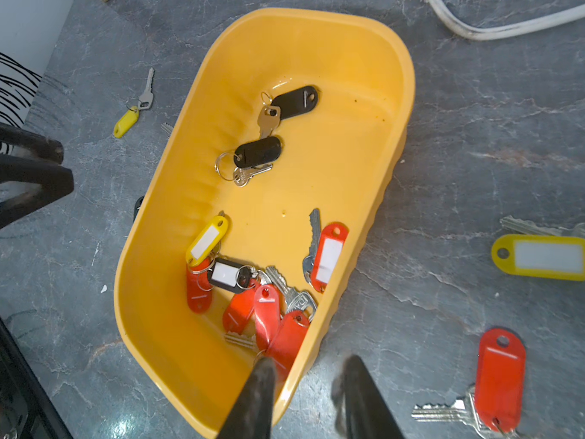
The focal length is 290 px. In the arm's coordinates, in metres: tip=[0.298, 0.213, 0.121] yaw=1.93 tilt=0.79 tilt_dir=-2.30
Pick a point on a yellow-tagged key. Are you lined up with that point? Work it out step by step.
Yellow-tagged key: at (523, 255)
Spot straight below the gripper: (381, 315)
Offset right in the image ≈ 0.083 m
Offset up in the image ≈ 0.036 m
Image right, in the arm's axes = (cos(yaw), sin(yaw)) = (cos(1.93), sin(1.93)) = (-0.352, 0.936)
Image up, in the arm's axes = (-sin(yaw), cos(yaw)) = (-0.936, -0.352)
Move = offset right × image right + offset up × image up = 0.083 × (-0.352, 0.936) + 0.036 × (-0.936, -0.352) = (-0.063, 0.065) m
Target = tip + move = (0.298, 0.213) + (-0.063, 0.065) = (0.235, 0.278) m
Length of the move = √((-0.063)² + 0.065²) = 0.091 m
Lined up (within 0.02 m)? 0.091 ≥ 0.02, so no
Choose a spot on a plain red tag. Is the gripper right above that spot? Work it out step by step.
Plain red tag: at (501, 365)
Spot straight below the gripper: (381, 315)
Offset right in the image ≈ 0.066 m
Offset up in the image ≈ -0.021 m
Image right, in the arm's axes = (cos(yaw), sin(yaw)) = (cos(1.93), sin(1.93)) = (-0.352, 0.936)
Image up, in the arm's axes = (-sin(yaw), cos(yaw)) = (-0.936, -0.352)
Move = offset right × image right + offset up × image up = 0.066 × (-0.352, 0.936) + (-0.021) × (-0.936, -0.352) = (-0.004, 0.069) m
Target = tip + move = (0.298, 0.213) + (-0.004, 0.069) = (0.294, 0.282) m
Length of the move = √((-0.004)² + 0.069²) = 0.069 m
Lined up (within 0.02 m)? 0.069 ≥ 0.02, so no
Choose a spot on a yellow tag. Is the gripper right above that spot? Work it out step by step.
Yellow tag: at (127, 121)
Spot straight below the gripper: (381, 315)
Offset right in the image ≈ -0.304 m
Offset up in the image ≈ 0.192 m
Image right, in the arm's axes = (cos(yaw), sin(yaw)) = (cos(1.93), sin(1.93)) = (-0.352, 0.936)
Image up, in the arm's axes = (-sin(yaw), cos(yaw)) = (-0.936, -0.352)
Move = offset right × image right + offset up × image up = -0.304 × (-0.352, 0.936) + 0.192 × (-0.936, -0.352) = (-0.073, -0.352) m
Target = tip + move = (0.298, 0.213) + (-0.073, -0.352) = (0.225, -0.139) m
Length of the move = √((-0.073)² + (-0.352)²) = 0.359 m
Lined up (within 0.02 m)? 0.359 ≥ 0.02, so no
